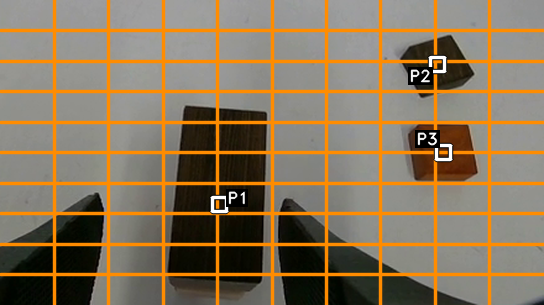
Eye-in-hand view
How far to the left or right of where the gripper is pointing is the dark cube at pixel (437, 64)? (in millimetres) right by 141 mm
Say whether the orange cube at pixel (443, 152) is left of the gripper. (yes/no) no
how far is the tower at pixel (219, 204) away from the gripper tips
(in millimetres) 13 mm
